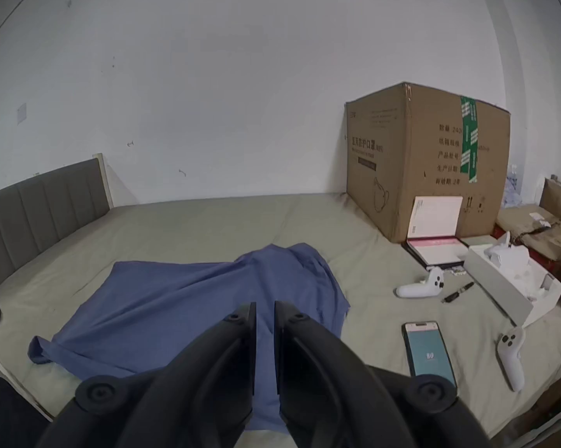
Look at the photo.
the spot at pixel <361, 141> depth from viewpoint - 90 centimeters
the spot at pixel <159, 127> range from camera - 104 centimeters
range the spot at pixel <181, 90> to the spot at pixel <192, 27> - 39 centimeters
